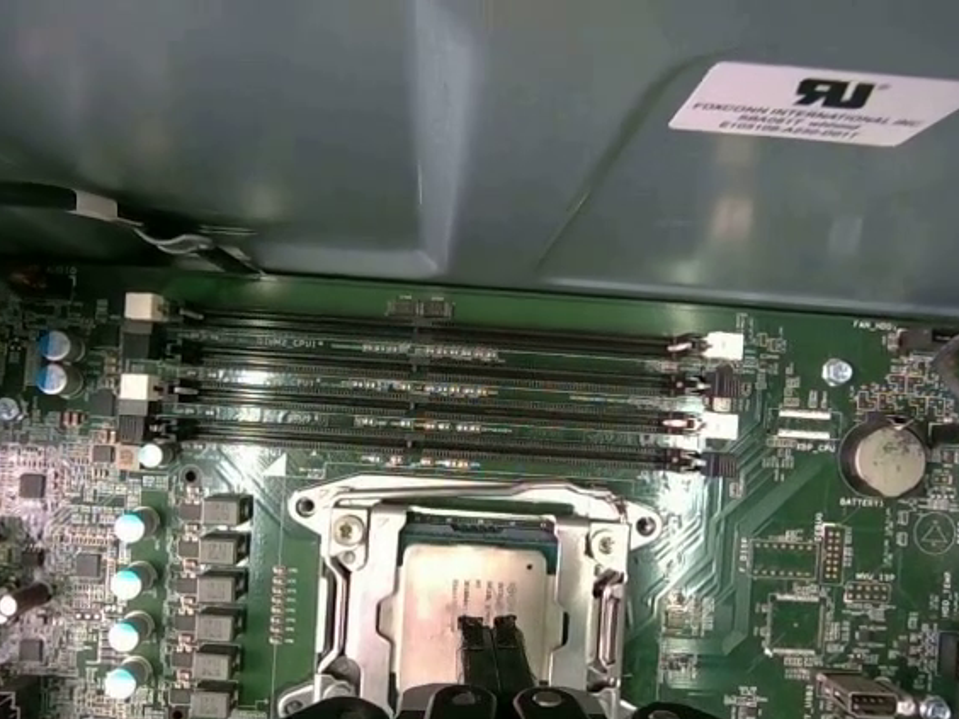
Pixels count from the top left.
Operator: Does the round coin battery surpass 40 millimeters in width?
Robot: no
Operator: Report the depth value at the round coin battery. Use millimetres. Leave out the unit.
Robot: 187
Operator: Give me the direct distance from the green motherboard seen at (x=798, y=563) to the round coin battery seen at (x=881, y=456). Use millimetres. Leave out the unit.
Robot: 38
